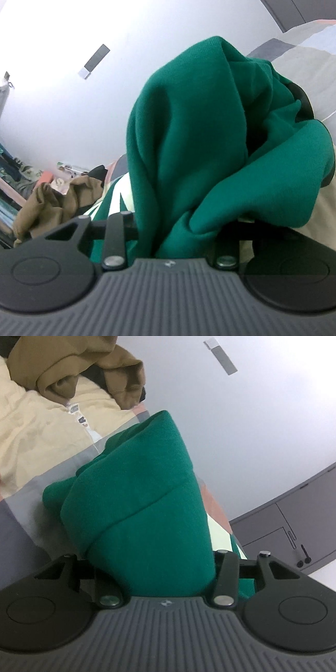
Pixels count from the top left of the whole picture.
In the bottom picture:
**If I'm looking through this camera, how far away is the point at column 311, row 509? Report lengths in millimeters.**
1365 mm, roughly.

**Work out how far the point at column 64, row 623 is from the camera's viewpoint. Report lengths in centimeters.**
About 5 cm.

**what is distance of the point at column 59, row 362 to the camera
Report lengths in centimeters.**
About 22 cm.

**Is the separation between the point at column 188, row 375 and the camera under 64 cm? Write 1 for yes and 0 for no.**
0

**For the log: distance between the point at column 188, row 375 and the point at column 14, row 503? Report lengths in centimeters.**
Looks like 153 cm.

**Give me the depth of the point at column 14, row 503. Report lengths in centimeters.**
16 cm, roughly.

